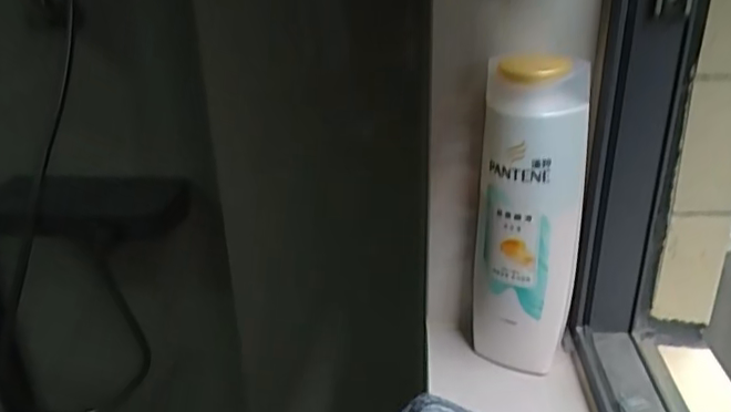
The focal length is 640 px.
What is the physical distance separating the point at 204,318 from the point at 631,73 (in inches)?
37.03

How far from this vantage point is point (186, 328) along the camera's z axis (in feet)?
3.850

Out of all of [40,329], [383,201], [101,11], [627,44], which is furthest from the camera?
[40,329]

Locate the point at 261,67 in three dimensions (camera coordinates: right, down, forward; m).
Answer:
(-0.118, -0.158, 0.723)

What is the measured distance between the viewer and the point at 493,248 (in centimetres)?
43.0

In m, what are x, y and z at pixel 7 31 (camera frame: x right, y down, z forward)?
(-0.520, -0.253, 0.923)

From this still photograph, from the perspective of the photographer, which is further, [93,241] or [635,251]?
[93,241]

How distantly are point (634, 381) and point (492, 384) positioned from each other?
0.320ft

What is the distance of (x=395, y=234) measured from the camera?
2.861 feet

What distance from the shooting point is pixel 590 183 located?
40.4 cm

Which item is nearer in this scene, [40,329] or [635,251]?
[635,251]

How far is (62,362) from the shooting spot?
120.8 cm

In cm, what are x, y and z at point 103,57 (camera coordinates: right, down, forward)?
(-39.3, -22.4, 95.5)

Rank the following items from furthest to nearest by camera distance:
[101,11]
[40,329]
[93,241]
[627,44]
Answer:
[40,329]
[93,241]
[101,11]
[627,44]

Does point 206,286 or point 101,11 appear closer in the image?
point 101,11

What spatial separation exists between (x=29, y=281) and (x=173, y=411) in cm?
37.0

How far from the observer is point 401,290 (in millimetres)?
977

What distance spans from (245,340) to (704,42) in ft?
3.128

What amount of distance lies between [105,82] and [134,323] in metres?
0.448

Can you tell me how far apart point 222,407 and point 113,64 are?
0.676 metres

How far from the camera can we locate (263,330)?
1.151 m

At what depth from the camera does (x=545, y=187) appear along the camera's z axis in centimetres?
39.0

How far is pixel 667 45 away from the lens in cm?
38.8
